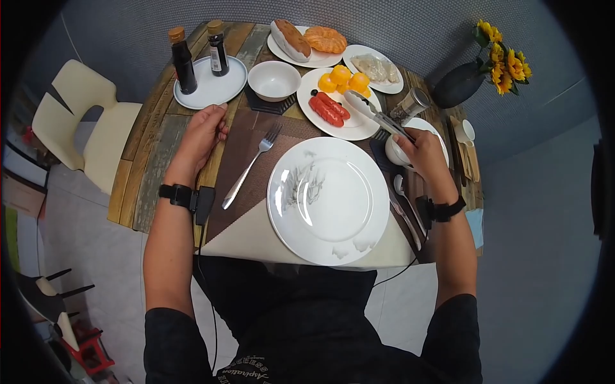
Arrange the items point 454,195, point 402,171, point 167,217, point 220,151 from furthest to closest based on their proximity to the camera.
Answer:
point 402,171 → point 220,151 → point 454,195 → point 167,217

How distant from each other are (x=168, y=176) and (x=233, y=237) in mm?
157

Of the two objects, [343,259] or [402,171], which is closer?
[343,259]

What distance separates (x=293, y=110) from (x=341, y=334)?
1.552 ft

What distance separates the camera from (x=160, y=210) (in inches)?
9.77

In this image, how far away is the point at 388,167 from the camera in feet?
1.465

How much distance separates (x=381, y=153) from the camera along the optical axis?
45.3cm

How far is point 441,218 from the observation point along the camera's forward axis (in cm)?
30.4

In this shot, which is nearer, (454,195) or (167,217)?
(167,217)

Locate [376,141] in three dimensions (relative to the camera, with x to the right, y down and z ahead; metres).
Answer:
(0.177, -0.121, 0.463)

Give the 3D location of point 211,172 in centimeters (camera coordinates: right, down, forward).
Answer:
(-18.3, -3.4, 35.3)

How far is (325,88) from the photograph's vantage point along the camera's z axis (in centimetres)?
43.6

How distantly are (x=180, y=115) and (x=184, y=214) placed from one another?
24.3 centimetres

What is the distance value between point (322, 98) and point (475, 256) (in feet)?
1.574

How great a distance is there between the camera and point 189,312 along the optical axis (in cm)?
24.9

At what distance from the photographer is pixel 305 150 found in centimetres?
39.3

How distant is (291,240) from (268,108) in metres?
0.287

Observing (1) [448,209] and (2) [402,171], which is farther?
(2) [402,171]

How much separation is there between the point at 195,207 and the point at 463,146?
2.857 ft

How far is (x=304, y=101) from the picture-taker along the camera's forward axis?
0.418 metres

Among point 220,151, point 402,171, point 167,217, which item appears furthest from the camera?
point 402,171

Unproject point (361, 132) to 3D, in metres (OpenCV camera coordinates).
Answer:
(0.132, -0.135, 0.441)

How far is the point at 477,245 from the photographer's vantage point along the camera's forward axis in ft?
1.618
